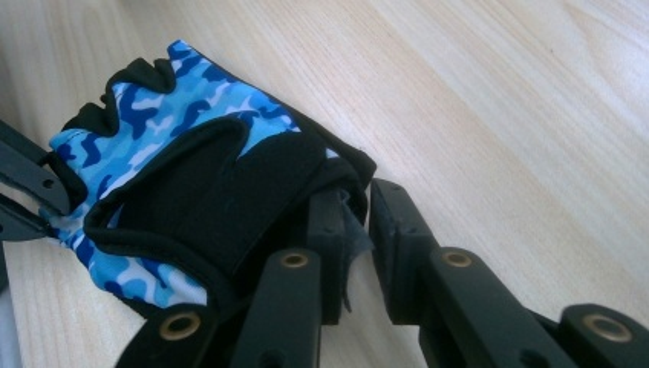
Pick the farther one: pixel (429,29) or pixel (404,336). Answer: Pixel (429,29).
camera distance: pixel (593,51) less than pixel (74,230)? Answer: No.
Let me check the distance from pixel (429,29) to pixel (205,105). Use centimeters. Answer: 10.5cm.
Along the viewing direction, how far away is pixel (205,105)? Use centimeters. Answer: 12.6cm.
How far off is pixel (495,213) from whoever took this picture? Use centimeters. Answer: 11.8cm.
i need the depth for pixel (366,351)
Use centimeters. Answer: 10.7cm.
